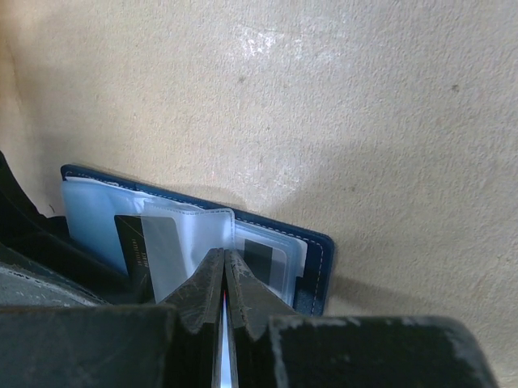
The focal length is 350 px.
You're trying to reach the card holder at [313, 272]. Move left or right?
right

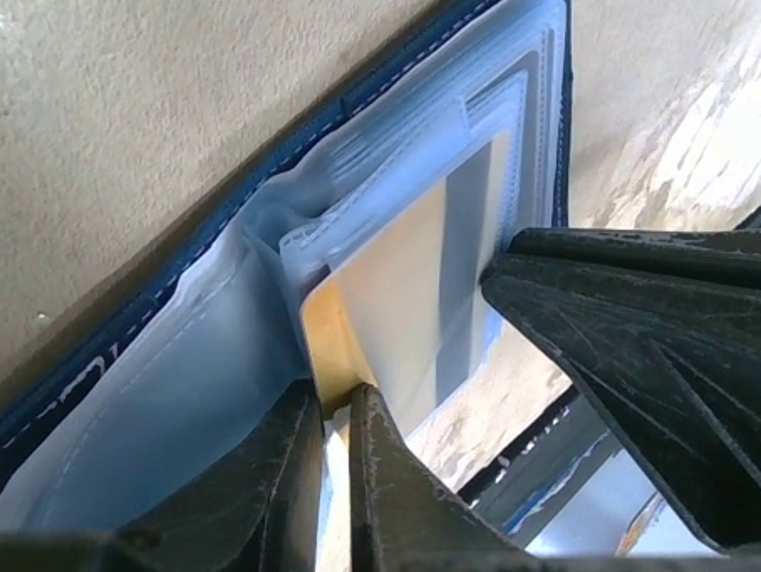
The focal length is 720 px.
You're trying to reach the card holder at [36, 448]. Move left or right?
left

